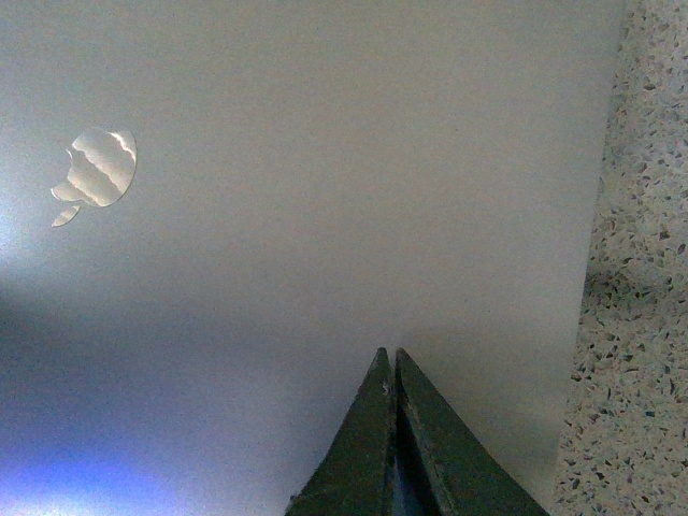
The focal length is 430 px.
point (x=277, y=276) to point (x=667, y=292) dist (cm) = 12
lid pixel = (x=324, y=194)
